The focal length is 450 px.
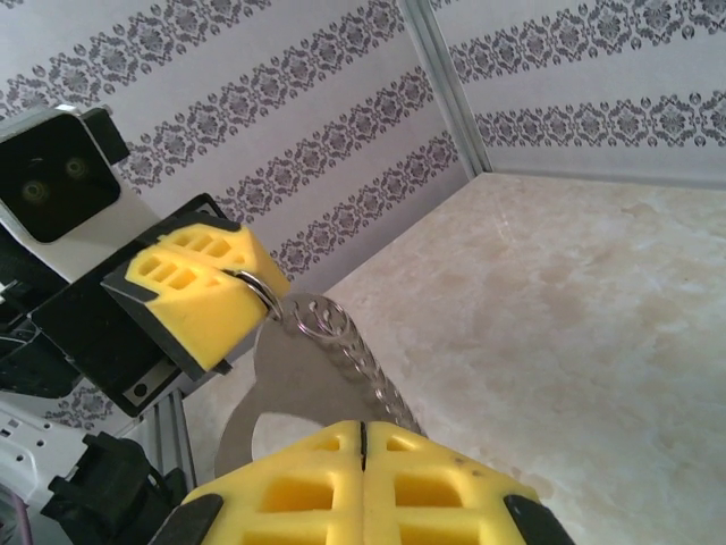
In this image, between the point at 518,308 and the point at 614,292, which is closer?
the point at 614,292

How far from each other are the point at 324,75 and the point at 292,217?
0.821 ft

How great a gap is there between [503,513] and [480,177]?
886 millimetres

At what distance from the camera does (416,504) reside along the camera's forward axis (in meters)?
0.072

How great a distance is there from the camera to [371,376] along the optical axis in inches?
7.09

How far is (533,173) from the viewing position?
833 mm

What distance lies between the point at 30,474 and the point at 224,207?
0.462 metres

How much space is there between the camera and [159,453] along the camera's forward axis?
2.133 ft

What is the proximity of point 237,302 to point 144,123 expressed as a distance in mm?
629

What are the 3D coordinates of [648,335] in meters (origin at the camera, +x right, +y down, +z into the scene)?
(0.270, 0.055, 0.419)

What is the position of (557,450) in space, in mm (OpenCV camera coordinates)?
(164, 146, 374)

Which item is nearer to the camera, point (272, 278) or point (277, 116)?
point (272, 278)

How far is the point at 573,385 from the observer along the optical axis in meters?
0.415

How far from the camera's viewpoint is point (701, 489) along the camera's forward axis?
11.96 inches

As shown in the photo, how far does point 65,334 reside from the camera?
18.2cm

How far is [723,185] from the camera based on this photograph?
1.827 ft

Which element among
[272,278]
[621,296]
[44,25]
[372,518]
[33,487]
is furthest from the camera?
[44,25]

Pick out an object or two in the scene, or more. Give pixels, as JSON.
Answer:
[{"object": "keyring", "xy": [295, 375]}]
